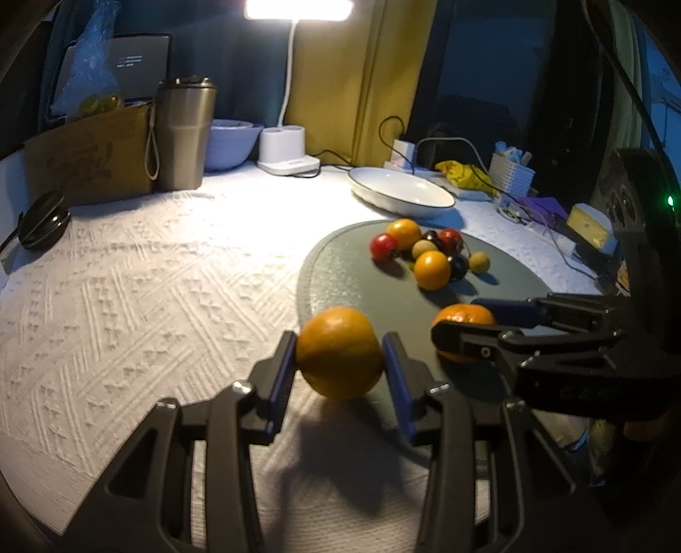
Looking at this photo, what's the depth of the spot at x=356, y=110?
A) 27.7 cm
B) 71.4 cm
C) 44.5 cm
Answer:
C) 44.5 cm
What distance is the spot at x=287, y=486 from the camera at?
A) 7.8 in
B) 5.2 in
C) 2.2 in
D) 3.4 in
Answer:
D) 3.4 in
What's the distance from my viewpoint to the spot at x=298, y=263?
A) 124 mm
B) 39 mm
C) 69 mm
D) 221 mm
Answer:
D) 221 mm
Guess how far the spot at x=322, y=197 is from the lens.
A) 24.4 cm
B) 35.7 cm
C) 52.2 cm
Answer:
B) 35.7 cm
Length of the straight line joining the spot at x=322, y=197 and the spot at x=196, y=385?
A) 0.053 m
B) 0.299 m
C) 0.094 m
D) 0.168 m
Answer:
B) 0.299 m
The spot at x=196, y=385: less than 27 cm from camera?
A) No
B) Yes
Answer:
B) Yes
